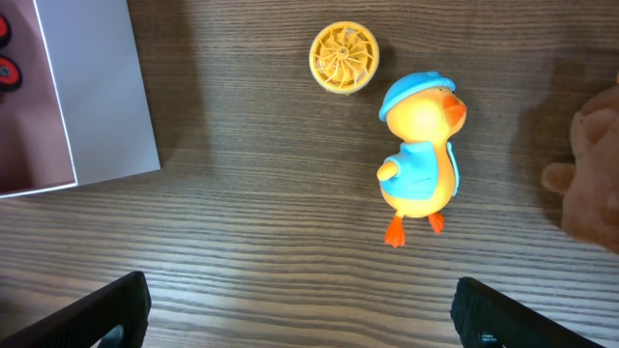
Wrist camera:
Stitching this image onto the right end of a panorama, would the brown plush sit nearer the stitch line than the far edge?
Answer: no
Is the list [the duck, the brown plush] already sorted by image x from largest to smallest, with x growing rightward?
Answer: no
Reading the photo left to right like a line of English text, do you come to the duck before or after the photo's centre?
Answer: after
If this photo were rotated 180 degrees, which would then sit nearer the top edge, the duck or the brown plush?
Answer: the brown plush
